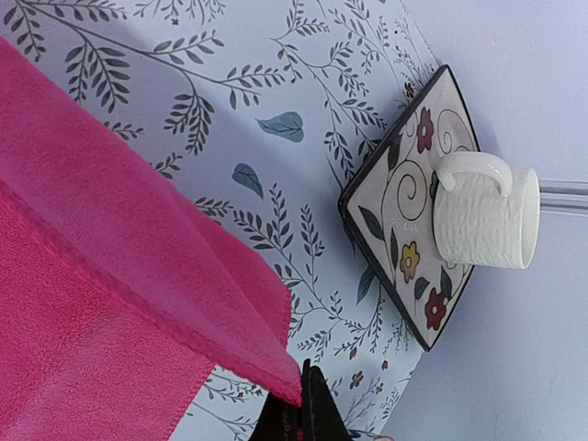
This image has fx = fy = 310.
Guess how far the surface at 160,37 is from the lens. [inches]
5.0 inches
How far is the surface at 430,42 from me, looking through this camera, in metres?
0.266 metres
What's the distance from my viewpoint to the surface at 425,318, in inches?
10.8 inches
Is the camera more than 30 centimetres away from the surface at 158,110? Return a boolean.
false
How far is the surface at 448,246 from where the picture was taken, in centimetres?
26.0 centimetres
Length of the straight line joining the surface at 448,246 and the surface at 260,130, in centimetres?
19.7 centimetres
